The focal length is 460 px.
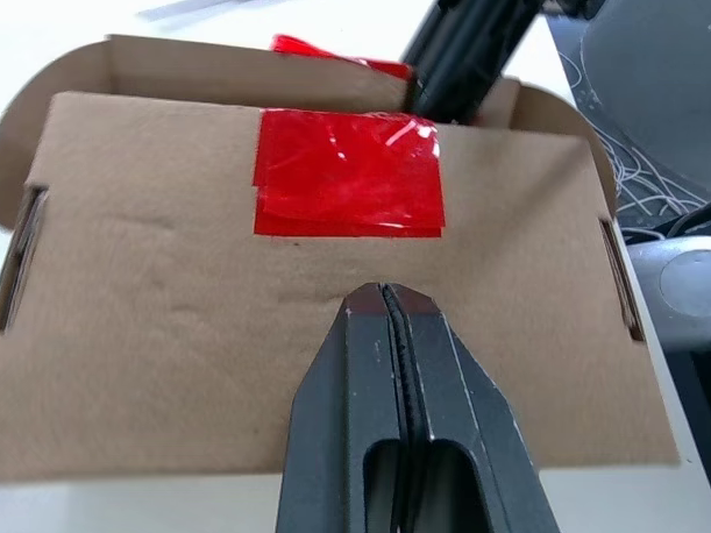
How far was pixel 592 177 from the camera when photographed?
0.126 metres

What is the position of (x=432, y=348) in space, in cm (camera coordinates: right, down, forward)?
(1.2, 1.3, 7.1)

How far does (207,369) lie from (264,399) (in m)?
0.014

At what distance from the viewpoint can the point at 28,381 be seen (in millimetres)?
90

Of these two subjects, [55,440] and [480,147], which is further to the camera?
[480,147]

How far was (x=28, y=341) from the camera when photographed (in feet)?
0.304

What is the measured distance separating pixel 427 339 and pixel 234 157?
0.230 ft

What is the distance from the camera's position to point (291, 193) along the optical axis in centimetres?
10.7

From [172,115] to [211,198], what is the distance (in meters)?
0.029

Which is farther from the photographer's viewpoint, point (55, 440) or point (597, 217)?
point (597, 217)

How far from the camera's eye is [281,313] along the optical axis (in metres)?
0.099

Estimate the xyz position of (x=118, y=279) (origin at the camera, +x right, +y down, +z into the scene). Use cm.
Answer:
(-5.3, 0.3, 10.1)

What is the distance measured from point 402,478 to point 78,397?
0.068 meters

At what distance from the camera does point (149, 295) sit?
0.331 ft

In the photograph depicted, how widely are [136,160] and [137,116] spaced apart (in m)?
0.014

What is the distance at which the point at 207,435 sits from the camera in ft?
0.296

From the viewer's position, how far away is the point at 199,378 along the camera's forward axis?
9.5 centimetres

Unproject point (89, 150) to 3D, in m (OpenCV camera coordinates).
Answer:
(-0.066, -0.029, 0.111)

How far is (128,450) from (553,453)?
8.8cm

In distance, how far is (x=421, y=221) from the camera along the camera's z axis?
0.366 feet
